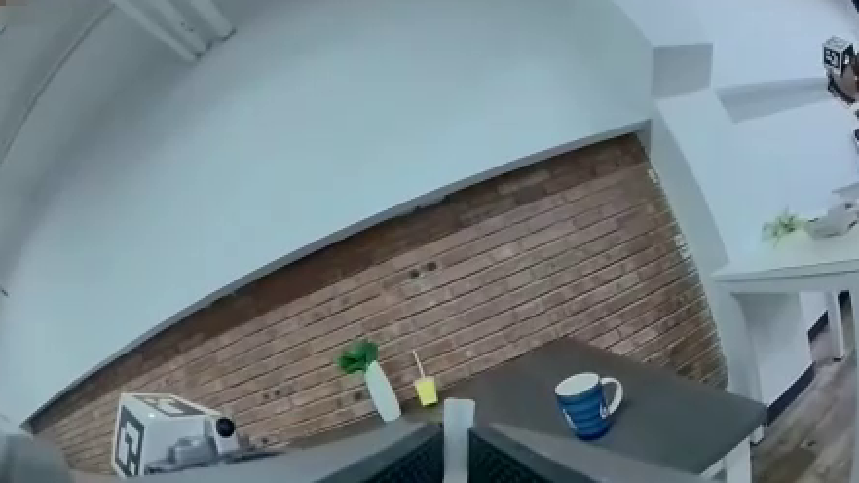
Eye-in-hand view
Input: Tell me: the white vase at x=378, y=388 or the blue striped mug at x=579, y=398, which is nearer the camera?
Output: the blue striped mug
